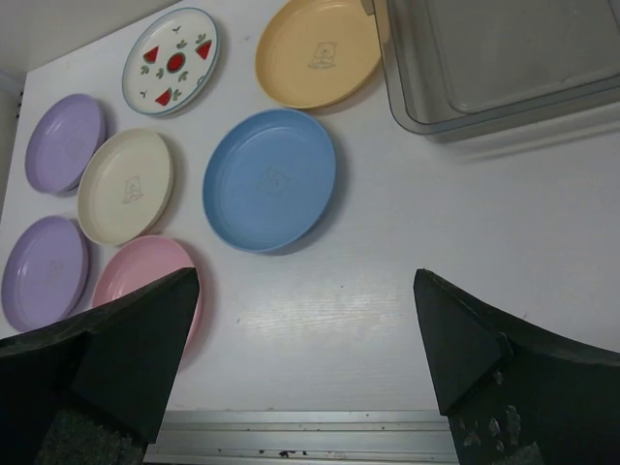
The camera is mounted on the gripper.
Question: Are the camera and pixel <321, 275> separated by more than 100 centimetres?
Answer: No.

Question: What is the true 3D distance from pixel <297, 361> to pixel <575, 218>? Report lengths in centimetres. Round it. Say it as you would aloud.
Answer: Thirty-four centimetres.

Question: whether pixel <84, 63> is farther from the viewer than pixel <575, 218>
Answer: Yes.

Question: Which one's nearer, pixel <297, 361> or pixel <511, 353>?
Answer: Pixel <511, 353>.

